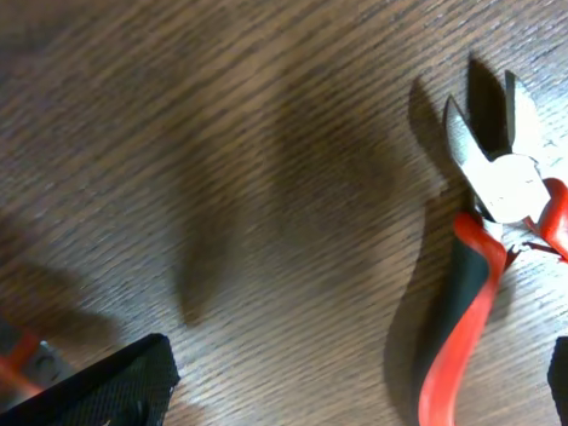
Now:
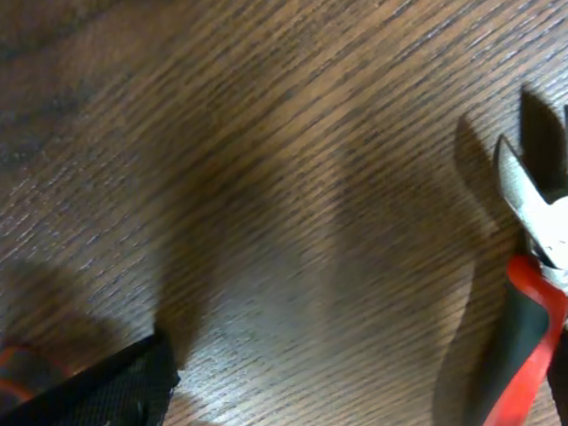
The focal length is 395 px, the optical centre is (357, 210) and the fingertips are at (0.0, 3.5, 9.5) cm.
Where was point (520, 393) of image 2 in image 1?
[460, 341]
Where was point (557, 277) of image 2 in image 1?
[496, 231]
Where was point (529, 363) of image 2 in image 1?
[470, 311]
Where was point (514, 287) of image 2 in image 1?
[459, 240]
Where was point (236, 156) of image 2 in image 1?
[201, 106]
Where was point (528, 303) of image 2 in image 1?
[471, 254]
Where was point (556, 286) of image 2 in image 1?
[496, 239]
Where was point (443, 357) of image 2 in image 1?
[394, 312]
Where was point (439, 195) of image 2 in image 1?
[393, 154]
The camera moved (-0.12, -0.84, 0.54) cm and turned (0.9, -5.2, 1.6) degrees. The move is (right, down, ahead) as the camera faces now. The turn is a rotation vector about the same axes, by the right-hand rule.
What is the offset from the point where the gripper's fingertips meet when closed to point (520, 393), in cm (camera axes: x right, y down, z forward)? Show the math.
In image 1: (460, 341)
Lens distortion: small
Corrected for the turn = (460, 341) rotated by (-0.9, 5.2, -1.6) degrees = (504, 348)
Shift in y = 348 - 393 = -45 px
Pixels from centre = 348 - 210 = 138 px
Depth = (focal length × move down - pixels from centre × move ahead) / shift = (395 × (-0.84) - 138 × 0.54) / (-45) = (-331.8 - 74.52) / (-45) = -406.32 / (-45) = 9.0 cm
Right of the camera = (x - centre x) × depth / focal length = (520 - 357) × 9.0 / 395 = 3.7 cm
Down from the camera = (y - centre y) × depth / focal length = (393 - 210) × 9.0 / 395 = 4.2 cm
Offset = (right, down, depth) - fingertips = (3.7, 4.2, 9.0) - (0.0, 3.5, 9.5) = (3.7, 0.7, -0.5) cm
Would closing now pinch that exact spot? maybe
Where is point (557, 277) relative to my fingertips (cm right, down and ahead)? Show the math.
In image 1: (496, 231)
Lens distortion: small
Corrected for the turn = (496, 231) rotated by (-0.9, 5.2, -1.6) degrees = (539, 234)
Shift in y = 234 - 277 = -43 px
Pixels from centre = 234 - 210 = 24 px
Depth = (focal length × move down - pixels from centre × move ahead) / shift = (395 × (-0.84) - 24 × 0.54) / (-43) = (-331.8 - 12.96) / (-43) = -344.76 / (-43) = 8.0 cm
Right of the camera = (x - centre x) × depth / focal length = (557 - 357) × 8.0 / 395 = 4.1 cm
Down from the camera = (y - centre y) × depth / focal length = (277 - 210) × 8.0 / 395 = 1.4 cm
Offset = (right, down, depth) - fingertips = (4.1, 1.4, 8.0) - (0.0, 3.5, 9.5) = (4.1, -2.1, -1.5) cm
Would closing now pinch that exact spot? no
